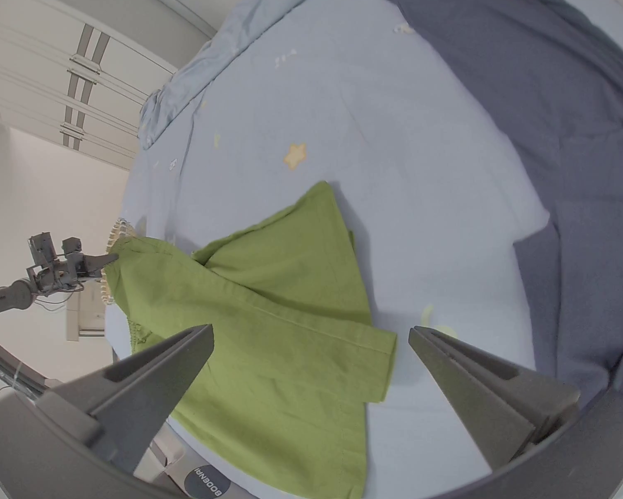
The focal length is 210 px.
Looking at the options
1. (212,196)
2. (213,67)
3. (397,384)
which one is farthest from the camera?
(213,67)

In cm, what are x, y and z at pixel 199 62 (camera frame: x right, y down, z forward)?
(-37.1, -60.0, 49.0)

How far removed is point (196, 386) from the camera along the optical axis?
26.0 cm

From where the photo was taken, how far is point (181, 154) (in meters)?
0.462

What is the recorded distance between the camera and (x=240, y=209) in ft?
0.891

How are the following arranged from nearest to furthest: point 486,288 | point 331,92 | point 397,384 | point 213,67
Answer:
point 486,288 → point 397,384 → point 331,92 → point 213,67

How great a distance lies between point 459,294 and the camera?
0.129m

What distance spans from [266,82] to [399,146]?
0.957 feet

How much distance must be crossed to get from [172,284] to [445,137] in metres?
0.356

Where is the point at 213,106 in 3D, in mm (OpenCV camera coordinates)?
(-236, -335, 414)

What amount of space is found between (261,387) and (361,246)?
177 mm

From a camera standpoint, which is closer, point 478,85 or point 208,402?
point 478,85

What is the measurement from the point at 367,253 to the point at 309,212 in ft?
0.212

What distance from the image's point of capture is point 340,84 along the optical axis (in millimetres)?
214

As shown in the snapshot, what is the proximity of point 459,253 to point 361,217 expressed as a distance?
82mm

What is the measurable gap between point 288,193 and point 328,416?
0.220m

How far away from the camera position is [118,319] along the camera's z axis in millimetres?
617

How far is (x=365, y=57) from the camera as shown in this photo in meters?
0.200

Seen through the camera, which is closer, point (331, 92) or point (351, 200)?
point (351, 200)

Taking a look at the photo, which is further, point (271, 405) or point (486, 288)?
point (271, 405)

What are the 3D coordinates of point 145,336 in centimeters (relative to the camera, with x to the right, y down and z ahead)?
(-33.5, 18.5, 35.5)

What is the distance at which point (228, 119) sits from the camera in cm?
34.9

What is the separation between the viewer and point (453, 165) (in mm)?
140
